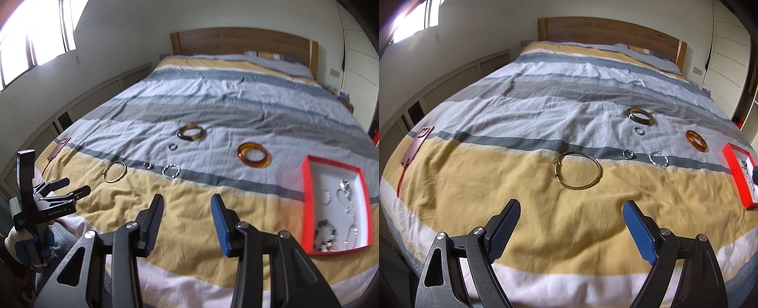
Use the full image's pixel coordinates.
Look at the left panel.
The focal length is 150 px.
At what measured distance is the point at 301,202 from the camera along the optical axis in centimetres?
20.5

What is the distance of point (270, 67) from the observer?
1.015m

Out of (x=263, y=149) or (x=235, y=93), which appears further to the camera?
(x=235, y=93)

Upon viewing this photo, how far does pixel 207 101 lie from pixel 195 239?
1.660ft

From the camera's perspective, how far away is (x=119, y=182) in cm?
30.7

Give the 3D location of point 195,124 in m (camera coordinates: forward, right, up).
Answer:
(0.426, 0.024, 0.103)

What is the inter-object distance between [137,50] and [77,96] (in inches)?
42.04

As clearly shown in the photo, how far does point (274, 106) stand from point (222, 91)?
0.261m

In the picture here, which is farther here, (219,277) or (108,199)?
(108,199)

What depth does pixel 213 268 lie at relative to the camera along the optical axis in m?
0.162

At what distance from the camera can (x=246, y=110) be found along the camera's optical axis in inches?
18.56

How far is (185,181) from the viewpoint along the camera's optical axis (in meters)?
0.287

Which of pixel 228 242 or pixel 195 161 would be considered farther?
pixel 195 161

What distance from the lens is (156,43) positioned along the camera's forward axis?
5.083 ft

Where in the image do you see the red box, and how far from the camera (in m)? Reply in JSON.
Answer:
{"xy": [307, 201], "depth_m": 0.188}

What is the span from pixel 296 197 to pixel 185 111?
1.443ft

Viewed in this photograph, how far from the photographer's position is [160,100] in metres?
0.632

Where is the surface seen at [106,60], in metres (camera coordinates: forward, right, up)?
(1.157, -0.907, 1.104)
